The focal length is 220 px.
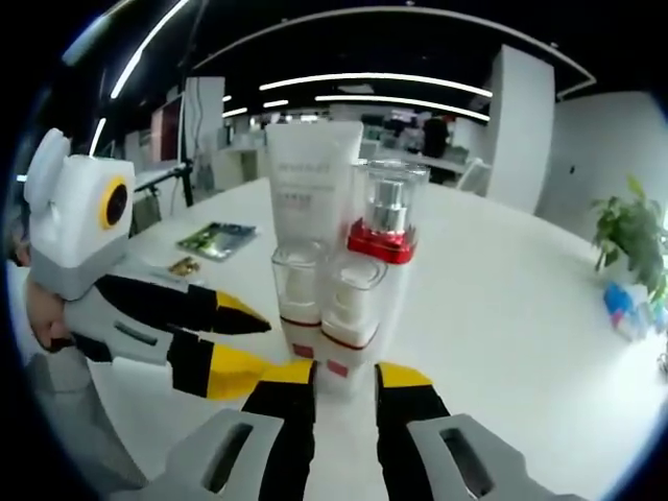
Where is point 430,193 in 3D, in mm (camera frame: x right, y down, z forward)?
(307, -250, 752)

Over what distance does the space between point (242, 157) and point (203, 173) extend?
0.956 m

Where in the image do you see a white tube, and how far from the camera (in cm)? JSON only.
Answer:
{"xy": [311, 166], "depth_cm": 11.3}

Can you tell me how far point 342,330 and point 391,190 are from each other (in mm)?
75

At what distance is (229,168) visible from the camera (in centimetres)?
293.0

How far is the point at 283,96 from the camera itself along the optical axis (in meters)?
3.474

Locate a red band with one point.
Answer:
(382, 245)

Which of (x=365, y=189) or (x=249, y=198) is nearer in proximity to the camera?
(x=365, y=189)

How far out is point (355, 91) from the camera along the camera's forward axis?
3.267 meters

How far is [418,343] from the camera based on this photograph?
0.210 m

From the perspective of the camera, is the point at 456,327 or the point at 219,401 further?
the point at 456,327

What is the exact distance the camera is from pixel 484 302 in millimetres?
267

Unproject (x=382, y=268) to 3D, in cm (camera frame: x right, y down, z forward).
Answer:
(1.8, 0.4, 11.1)

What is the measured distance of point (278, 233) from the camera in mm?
139

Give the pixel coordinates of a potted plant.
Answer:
(631, 235)

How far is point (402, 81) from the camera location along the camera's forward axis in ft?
9.856

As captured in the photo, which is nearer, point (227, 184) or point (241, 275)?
point (241, 275)

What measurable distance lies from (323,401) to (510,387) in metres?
0.189

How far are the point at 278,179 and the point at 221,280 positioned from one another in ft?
0.721

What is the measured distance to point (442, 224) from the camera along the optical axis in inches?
19.44
